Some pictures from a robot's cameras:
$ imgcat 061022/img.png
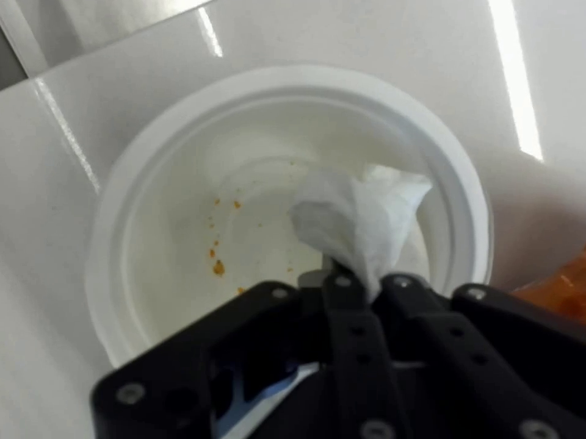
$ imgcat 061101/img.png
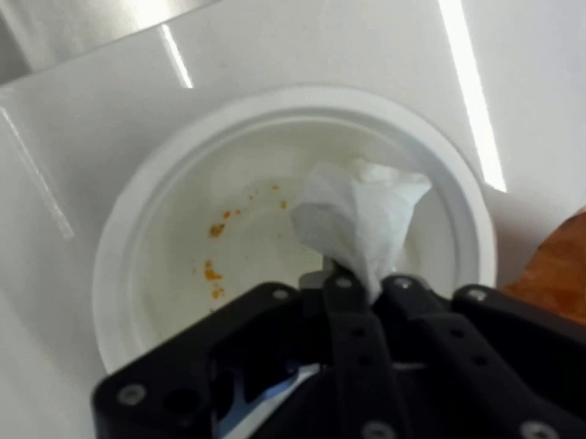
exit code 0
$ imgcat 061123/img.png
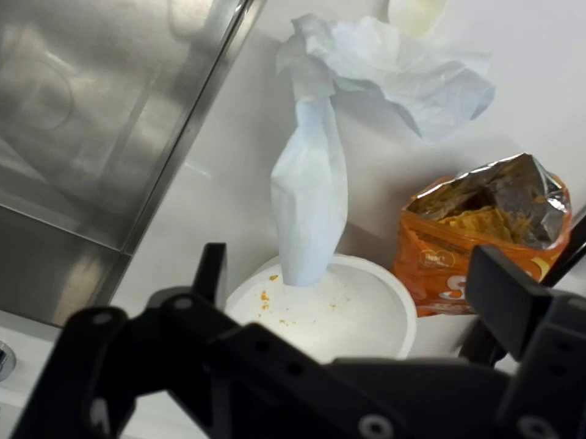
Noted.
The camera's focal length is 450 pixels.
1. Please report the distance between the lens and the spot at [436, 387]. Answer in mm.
In this image, the depth of the spot at [436, 387] is roughly 88 millimetres.
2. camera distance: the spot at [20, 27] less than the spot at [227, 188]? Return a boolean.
false
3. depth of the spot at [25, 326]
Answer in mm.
The spot at [25, 326] lies at roughly 377 millimetres from the camera.
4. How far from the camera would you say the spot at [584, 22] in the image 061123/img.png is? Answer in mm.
The depth of the spot at [584, 22] in the image 061123/img.png is 305 millimetres.
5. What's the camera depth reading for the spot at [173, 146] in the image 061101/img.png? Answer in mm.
The spot at [173, 146] in the image 061101/img.png sits 176 millimetres from the camera.
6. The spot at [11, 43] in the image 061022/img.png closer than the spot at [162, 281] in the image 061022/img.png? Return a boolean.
false
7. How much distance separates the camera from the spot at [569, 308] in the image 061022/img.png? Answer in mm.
The range from the camera to the spot at [569, 308] in the image 061022/img.png is 197 millimetres.
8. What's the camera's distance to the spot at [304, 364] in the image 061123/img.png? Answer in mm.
The camera's distance to the spot at [304, 364] in the image 061123/img.png comes out to 83 millimetres.
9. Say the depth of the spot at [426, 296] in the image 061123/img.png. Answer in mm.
From the lens, the spot at [426, 296] in the image 061123/img.png is about 323 millimetres away.
